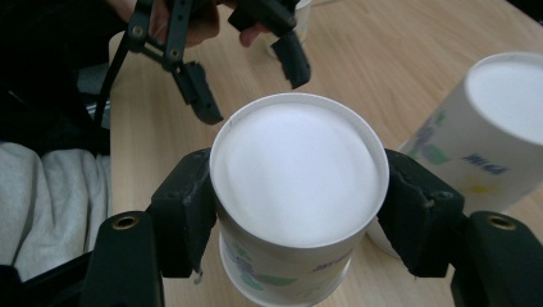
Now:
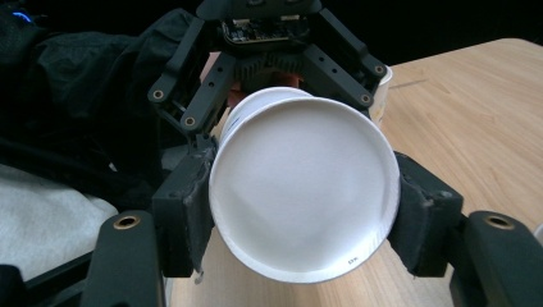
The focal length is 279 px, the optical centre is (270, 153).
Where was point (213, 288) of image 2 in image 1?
hidden
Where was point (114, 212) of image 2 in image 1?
[35, 157]
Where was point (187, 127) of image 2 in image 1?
moved
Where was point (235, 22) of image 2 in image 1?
out of view
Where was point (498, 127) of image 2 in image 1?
[403, 50]
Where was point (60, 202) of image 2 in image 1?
out of view
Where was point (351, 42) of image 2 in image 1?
out of view
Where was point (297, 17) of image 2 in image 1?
out of view
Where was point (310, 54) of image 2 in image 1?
out of view
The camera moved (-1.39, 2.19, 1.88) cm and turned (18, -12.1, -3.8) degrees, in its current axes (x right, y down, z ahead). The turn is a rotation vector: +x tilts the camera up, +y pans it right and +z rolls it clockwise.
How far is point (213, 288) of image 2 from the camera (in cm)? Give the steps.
Match in image 1: hidden, so can't triangulate
Depth ≈ 26.0 cm
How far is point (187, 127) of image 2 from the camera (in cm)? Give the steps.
Match in image 1: it moved, so can't triangulate
Depth ≈ 14.0 cm
